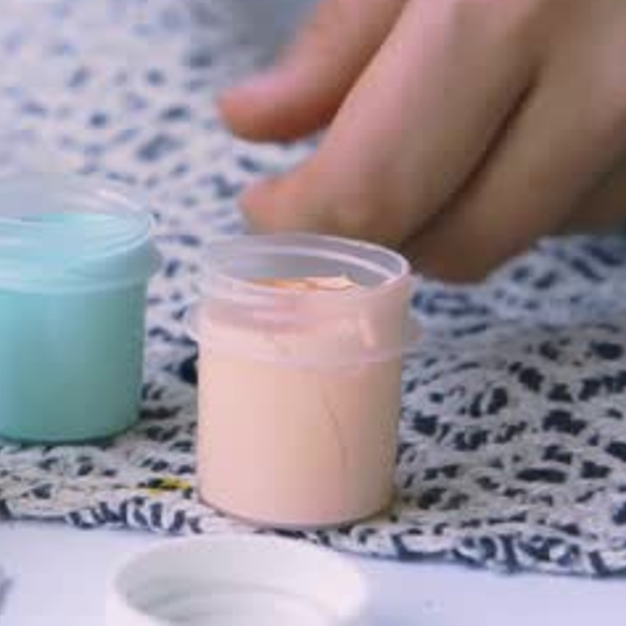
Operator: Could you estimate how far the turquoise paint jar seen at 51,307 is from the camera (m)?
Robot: 0.371 m
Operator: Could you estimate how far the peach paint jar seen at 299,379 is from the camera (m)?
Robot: 0.346 m
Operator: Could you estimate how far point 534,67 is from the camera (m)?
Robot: 0.386 m
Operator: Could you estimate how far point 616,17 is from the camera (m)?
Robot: 0.384 m
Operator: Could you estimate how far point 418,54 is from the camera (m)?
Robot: 0.383 m
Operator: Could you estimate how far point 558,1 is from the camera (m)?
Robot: 0.381 m
